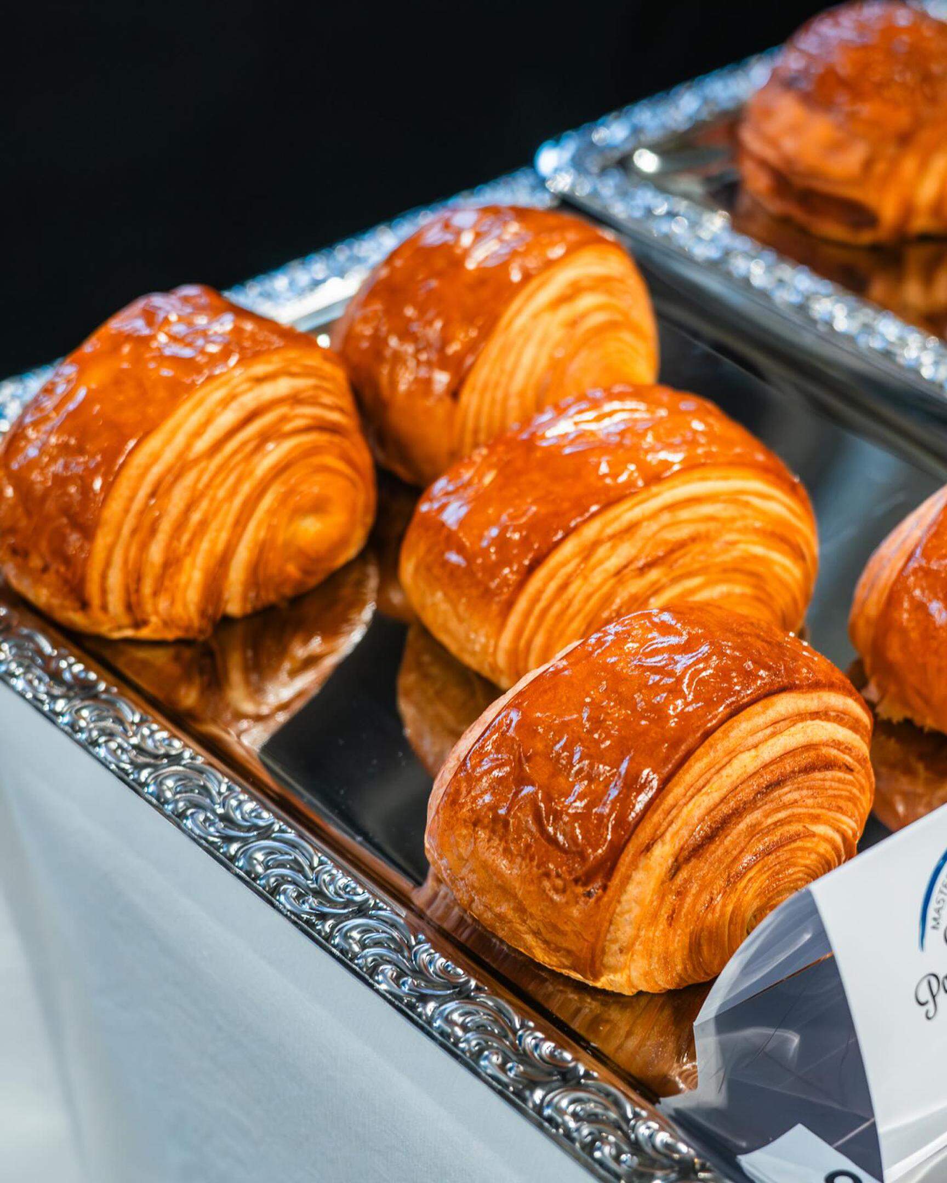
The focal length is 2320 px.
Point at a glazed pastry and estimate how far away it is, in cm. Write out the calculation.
Pixel: (652, 796)
Endpoints: (450, 889), (862, 700)
Span in the image = sqrt((862 - 450)**2 + (889 - 700)**2) = 453 px
Real span ~ 9.5 cm
Depth = focal length * real span / span in the image = 2320 * 9.5 / 453 = 48.7 cm
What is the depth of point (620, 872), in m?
0.47
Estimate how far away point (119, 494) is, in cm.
57.7
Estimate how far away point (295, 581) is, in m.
0.62
